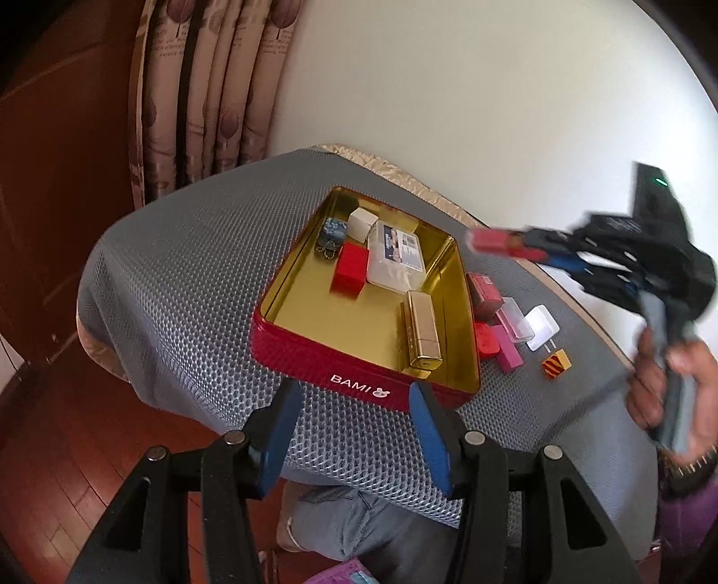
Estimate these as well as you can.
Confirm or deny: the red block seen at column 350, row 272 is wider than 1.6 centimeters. Yep.
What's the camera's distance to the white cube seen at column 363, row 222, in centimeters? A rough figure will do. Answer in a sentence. Relative to the camera, the white cube seen at column 363, row 222 sits at a depth of 32 centimeters.
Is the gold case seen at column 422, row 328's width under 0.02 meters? Nope.
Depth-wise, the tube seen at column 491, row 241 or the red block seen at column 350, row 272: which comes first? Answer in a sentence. Of the tube seen at column 491, row 241 and the red block seen at column 350, row 272, nearest the camera position is the tube.
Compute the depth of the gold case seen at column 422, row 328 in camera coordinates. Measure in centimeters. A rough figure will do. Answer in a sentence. The camera sees the gold case seen at column 422, row 328 at a depth of 26 centimeters.
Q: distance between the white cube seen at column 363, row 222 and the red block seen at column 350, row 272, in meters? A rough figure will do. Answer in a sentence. The real-world distance between the white cube seen at column 363, row 222 and the red block seen at column 350, row 272 is approximately 0.08 meters.
